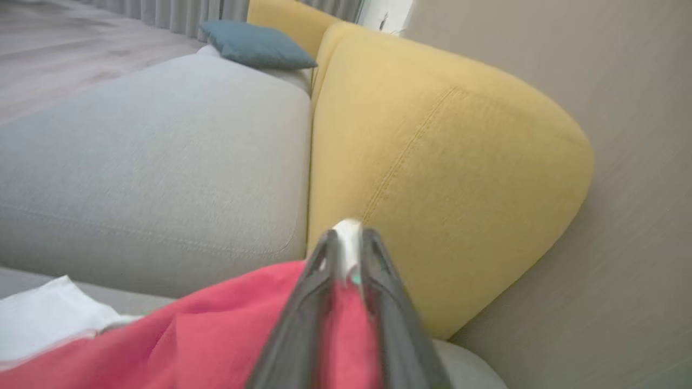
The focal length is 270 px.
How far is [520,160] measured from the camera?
0.284 meters

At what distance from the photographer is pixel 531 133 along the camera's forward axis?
280 millimetres

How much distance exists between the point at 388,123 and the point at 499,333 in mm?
398

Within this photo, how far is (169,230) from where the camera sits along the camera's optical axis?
1.251ft

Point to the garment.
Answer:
[190,340]

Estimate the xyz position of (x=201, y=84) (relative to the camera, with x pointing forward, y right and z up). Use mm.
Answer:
(803, -444, 405)

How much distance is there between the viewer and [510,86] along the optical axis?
29.2cm

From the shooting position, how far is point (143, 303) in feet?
0.928

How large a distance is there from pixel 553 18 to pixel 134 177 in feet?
2.626

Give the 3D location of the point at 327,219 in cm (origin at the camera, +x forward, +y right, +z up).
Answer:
(41.9, -3.0, -0.5)

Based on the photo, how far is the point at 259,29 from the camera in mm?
1375

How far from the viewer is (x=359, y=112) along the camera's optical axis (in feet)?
1.367

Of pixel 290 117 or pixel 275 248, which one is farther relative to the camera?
pixel 290 117

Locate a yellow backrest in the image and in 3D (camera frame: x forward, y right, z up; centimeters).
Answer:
[433, 161], at (28.3, 9.3, 5.8)

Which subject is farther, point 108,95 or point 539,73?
point 108,95

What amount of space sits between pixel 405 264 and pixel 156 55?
2.554 m

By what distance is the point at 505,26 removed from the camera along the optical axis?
24.19 inches

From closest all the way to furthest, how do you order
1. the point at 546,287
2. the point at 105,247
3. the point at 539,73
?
the point at 105,247 → the point at 546,287 → the point at 539,73

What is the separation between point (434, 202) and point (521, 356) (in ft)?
1.011
